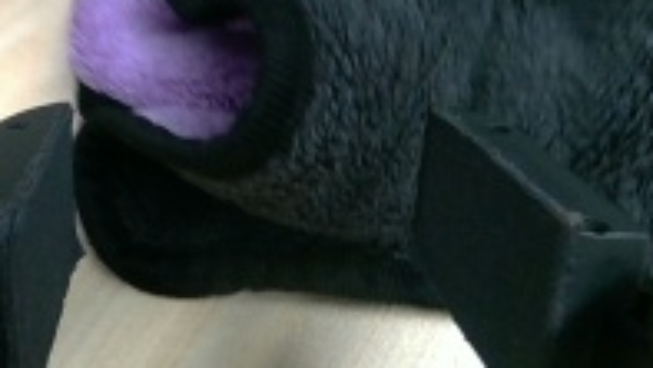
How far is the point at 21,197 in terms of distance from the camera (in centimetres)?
7.0

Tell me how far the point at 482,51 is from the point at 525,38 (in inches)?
0.50

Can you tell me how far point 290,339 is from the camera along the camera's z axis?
14.2cm

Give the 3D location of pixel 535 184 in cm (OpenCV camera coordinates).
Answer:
(2.1, 0.0, 8.0)

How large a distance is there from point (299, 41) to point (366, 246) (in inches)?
2.26

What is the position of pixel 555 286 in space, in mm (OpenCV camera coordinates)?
(21, 10, 76)

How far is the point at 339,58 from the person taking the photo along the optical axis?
0.103 meters

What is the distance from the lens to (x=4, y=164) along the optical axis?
0.249ft

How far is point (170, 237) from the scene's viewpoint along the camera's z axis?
141 millimetres

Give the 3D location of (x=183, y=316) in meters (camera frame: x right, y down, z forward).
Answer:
(-0.028, 0.026, 0.140)

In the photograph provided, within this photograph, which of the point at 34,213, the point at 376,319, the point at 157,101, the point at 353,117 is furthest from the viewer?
the point at 376,319

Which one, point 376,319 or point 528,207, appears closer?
point 528,207

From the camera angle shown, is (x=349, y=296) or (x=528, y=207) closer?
(x=528, y=207)

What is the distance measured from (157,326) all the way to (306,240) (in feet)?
0.110

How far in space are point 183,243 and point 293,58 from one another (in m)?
0.056

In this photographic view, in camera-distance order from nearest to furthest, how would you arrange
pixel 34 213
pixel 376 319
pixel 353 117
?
pixel 34 213 → pixel 353 117 → pixel 376 319

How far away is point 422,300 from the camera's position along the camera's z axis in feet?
0.488

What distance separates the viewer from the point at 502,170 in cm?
8.4

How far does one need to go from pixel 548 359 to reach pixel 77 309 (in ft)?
0.295

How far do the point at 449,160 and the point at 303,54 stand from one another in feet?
0.079

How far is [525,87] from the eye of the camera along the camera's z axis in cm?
13.4

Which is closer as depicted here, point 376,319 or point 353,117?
point 353,117

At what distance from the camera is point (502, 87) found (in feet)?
0.432
